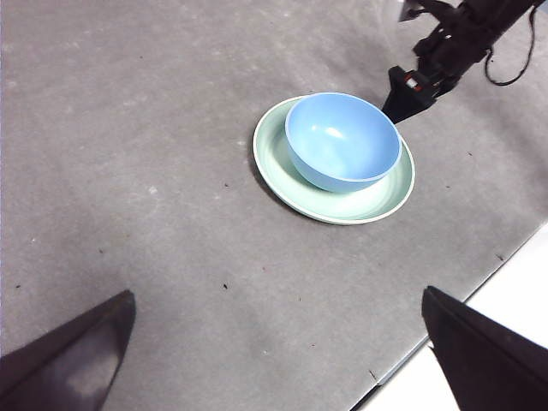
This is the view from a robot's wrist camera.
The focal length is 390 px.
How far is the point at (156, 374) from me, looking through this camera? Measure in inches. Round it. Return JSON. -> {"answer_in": 13}
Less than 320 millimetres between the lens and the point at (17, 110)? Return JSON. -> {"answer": false}
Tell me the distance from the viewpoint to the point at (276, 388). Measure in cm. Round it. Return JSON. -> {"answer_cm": 34}
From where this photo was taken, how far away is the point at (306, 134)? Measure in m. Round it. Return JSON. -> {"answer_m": 0.49}
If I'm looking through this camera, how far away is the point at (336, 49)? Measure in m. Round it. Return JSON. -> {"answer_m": 0.63}
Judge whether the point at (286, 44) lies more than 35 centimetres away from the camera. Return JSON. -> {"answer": true}
